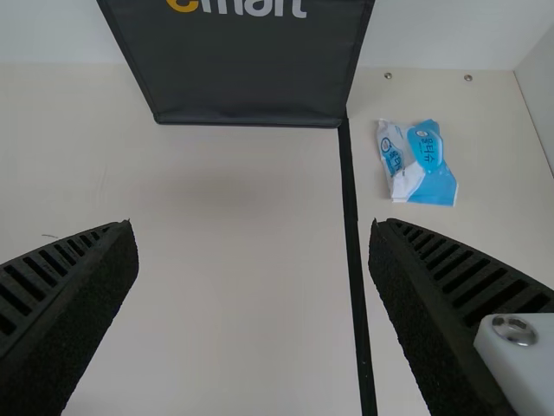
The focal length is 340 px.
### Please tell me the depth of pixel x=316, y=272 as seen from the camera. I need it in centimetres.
44.1

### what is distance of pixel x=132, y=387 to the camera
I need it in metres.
0.381

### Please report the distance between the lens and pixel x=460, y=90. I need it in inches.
22.8

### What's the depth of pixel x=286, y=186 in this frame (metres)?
0.494

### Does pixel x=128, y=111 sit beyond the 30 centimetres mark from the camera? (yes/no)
yes

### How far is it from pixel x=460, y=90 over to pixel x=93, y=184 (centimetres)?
61.2

